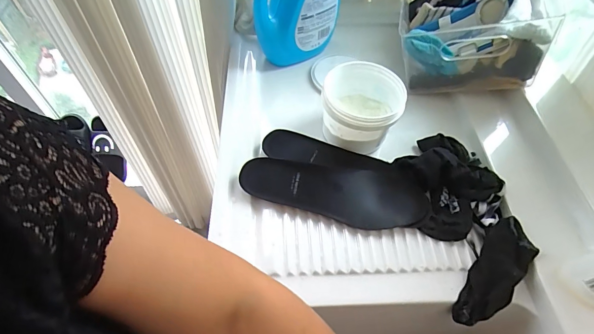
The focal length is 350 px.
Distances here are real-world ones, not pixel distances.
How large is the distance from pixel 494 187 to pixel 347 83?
0.918ft

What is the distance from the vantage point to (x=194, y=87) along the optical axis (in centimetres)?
87.9

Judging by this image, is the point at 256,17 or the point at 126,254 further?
the point at 256,17

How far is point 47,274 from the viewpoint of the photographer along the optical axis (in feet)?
0.610

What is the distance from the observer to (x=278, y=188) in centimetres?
52.2

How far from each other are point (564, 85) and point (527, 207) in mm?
240

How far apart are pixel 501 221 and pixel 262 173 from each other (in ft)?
1.156

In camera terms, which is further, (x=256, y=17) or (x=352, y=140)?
(x=256, y=17)

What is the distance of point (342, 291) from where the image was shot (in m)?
0.457

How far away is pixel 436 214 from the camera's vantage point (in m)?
0.515

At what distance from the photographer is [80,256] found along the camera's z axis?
20.8 cm

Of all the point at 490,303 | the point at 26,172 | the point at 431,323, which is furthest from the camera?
the point at 431,323

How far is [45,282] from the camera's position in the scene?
186mm

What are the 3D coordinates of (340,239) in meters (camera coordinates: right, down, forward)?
(0.061, 0.102, 0.490)

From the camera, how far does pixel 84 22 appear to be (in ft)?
2.349

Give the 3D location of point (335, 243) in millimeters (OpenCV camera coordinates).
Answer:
(53, 106, 488)

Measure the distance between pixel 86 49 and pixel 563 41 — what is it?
38.71 inches

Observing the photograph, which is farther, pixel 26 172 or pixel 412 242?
pixel 412 242

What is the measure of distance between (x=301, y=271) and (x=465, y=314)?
0.223m

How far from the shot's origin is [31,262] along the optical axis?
6.97 inches

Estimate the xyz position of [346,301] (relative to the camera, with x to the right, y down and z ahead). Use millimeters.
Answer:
(64, 174, 452)

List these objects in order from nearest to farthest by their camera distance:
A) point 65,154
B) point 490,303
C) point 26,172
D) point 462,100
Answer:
1. point 26,172
2. point 65,154
3. point 490,303
4. point 462,100

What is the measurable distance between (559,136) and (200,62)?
754 millimetres
